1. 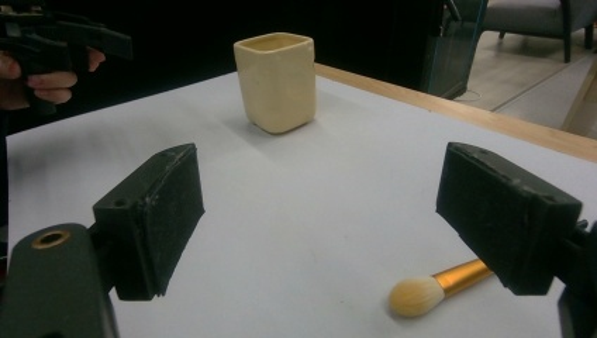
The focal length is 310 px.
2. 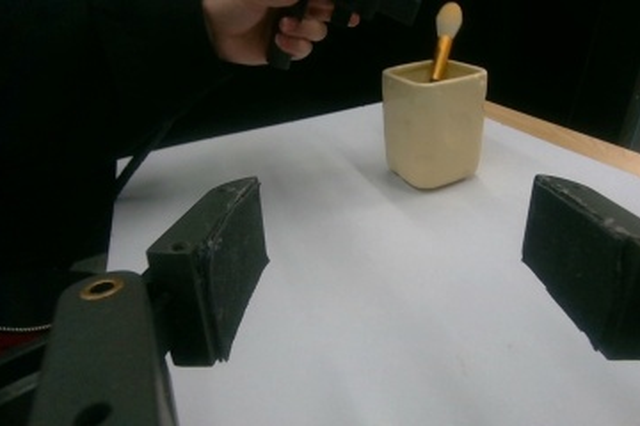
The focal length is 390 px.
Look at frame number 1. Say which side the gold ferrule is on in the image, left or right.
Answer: right
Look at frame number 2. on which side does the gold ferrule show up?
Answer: right
